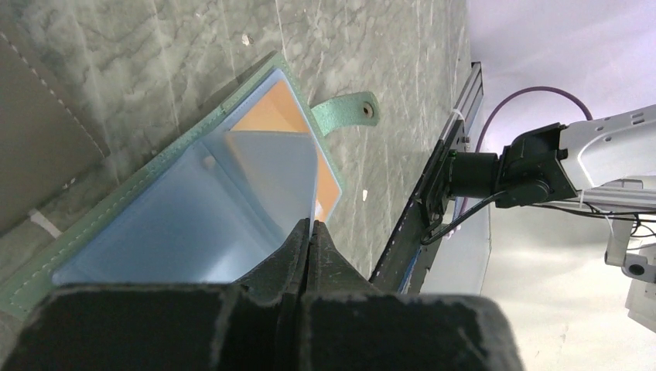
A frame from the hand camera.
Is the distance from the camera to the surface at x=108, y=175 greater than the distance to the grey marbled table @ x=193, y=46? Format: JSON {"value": false}
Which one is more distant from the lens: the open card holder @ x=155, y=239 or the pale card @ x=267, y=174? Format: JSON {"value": "pale card"}
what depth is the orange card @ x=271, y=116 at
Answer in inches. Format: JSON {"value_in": 7.3}
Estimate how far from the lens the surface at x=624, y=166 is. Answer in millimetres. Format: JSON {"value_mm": 336}
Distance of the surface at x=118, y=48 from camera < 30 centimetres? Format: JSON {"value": true}
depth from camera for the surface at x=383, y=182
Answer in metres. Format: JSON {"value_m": 0.317}
